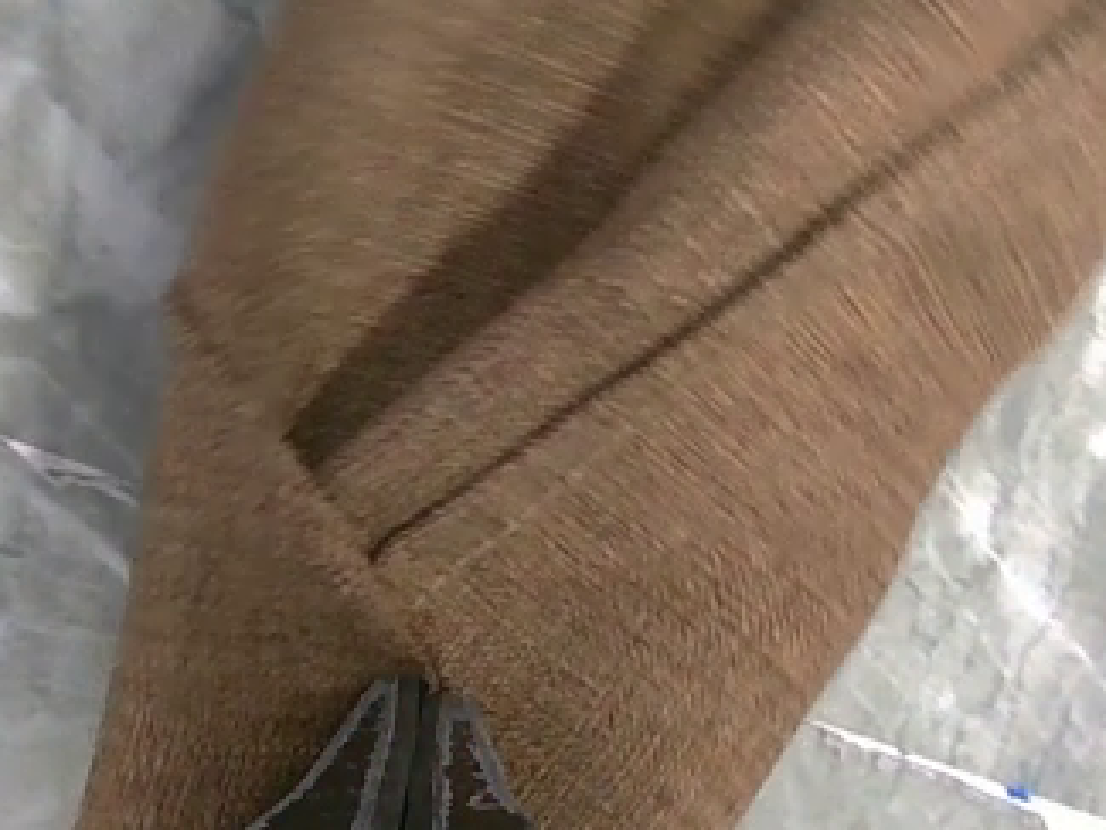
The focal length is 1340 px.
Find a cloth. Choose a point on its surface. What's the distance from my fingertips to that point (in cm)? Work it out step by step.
Where the fingertips would meet: pixel (425, 725), depth ≈ 14.9 cm
Cloth: pixel (712, 96), depth ≈ 14.9 cm
Ahead = object depth − fingertip depth = 14.9 − 14.9 = 0.0 cm
Right of the fingertips ≈ 3.2 cm
Down from the fingertips ≈ -7.0 cm
Distance = √(ahead² + right² + down²) = √(0.0² + 3.2² + (-7.0)²) = 7.7 cm
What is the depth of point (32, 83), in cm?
13.7
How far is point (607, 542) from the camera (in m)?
0.149
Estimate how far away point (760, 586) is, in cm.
15.6
